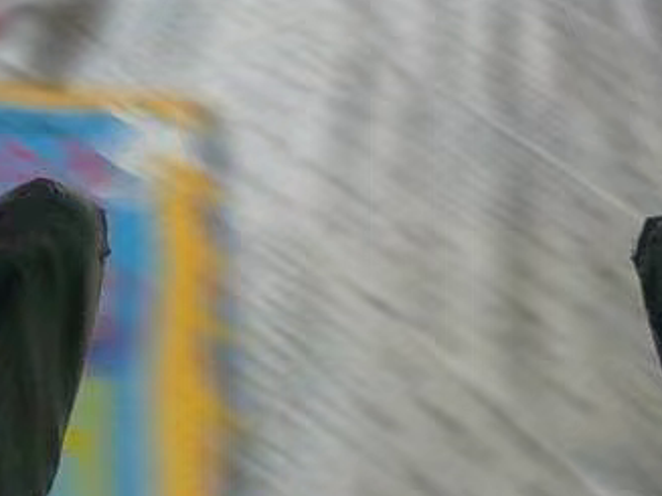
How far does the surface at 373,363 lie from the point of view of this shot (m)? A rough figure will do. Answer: It's 0.24m away.
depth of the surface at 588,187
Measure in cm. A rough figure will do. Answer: About 31cm.
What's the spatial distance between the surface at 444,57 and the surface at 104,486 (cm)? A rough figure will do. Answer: I get 24cm.
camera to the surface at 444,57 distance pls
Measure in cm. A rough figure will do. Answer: Roughly 36cm from the viewpoint.
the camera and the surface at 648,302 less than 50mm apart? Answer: no
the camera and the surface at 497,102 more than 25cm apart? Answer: yes
